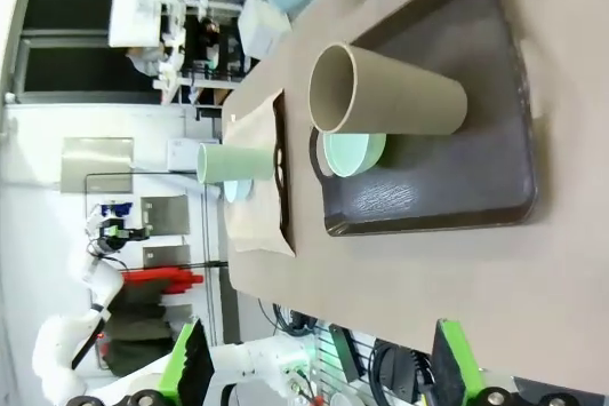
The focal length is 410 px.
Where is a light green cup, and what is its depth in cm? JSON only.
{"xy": [222, 162], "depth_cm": 85.0}
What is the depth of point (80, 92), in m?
3.682
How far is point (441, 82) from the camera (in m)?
0.404
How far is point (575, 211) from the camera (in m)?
0.324
